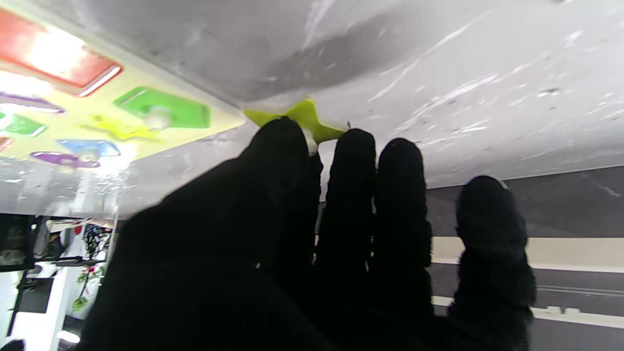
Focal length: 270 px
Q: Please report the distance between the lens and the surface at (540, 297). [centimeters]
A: It's about 32.7 cm away.
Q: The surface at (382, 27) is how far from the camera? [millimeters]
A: Roughly 105 mm.
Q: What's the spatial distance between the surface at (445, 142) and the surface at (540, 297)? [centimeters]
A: Best guess: 26.8 cm.
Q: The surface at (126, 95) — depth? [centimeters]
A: Estimated at 14.1 cm.
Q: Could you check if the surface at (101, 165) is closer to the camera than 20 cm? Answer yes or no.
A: No.
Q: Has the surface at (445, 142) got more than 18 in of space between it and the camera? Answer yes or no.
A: No.
